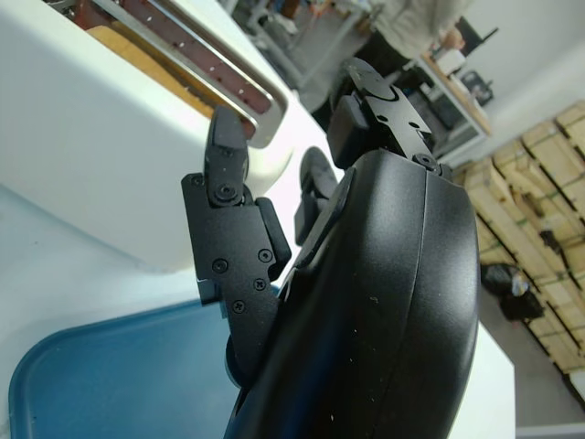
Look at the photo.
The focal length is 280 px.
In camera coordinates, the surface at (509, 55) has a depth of 240.8 cm.
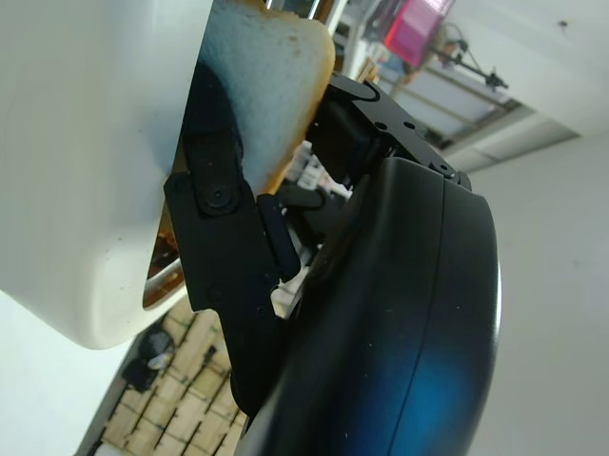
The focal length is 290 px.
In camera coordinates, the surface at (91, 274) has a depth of 8.6 cm.
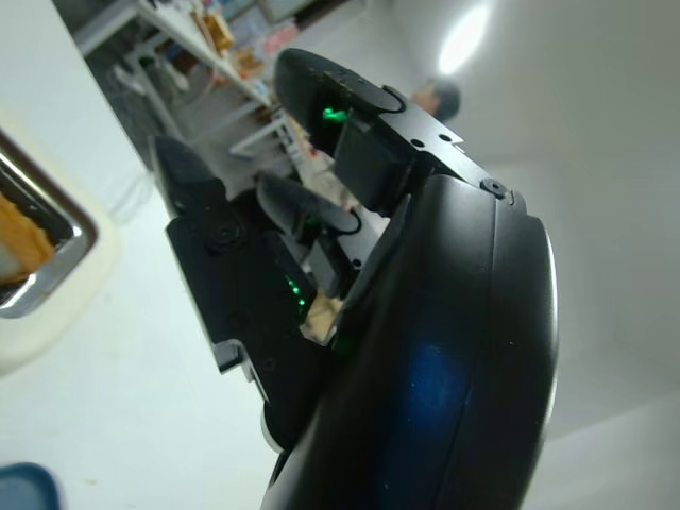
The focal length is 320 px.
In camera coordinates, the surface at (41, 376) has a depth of 27.7 cm.
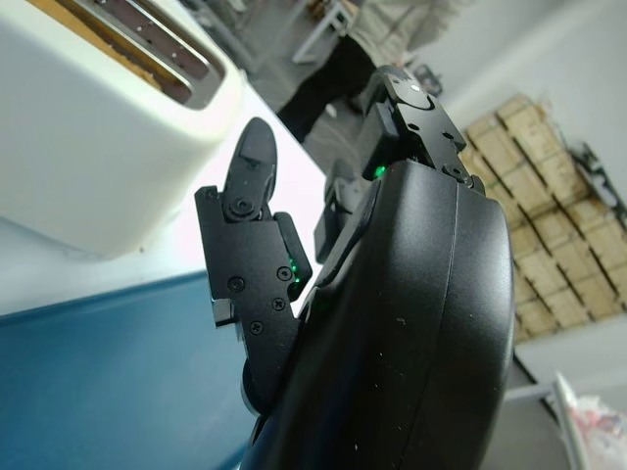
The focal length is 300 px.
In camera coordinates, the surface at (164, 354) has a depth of 23.3 cm.
